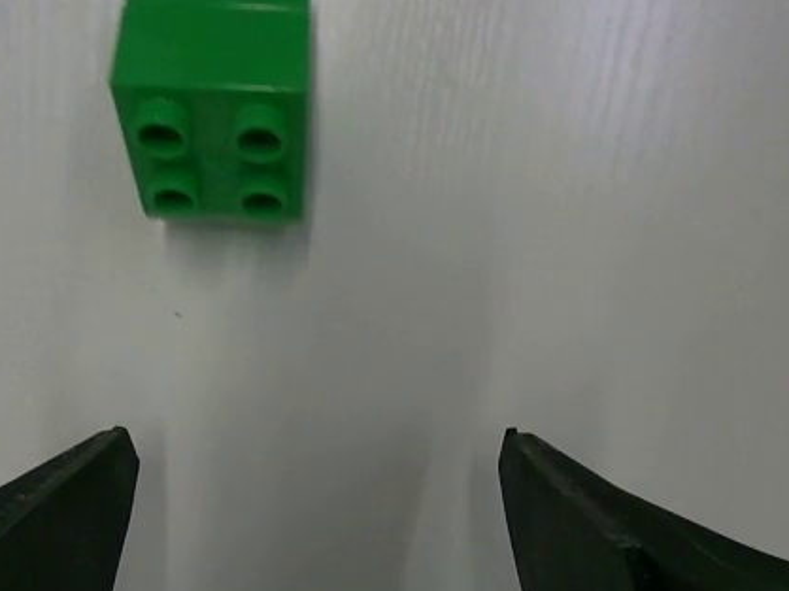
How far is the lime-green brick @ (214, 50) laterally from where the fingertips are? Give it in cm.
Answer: 1.5 centimetres left
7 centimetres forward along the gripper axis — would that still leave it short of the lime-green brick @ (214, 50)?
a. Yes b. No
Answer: b.
